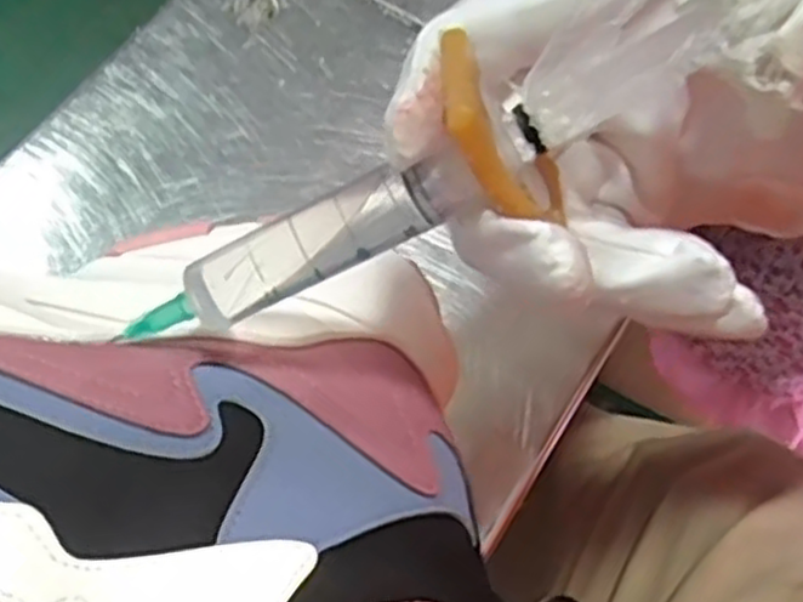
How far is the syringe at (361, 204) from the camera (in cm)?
19.0
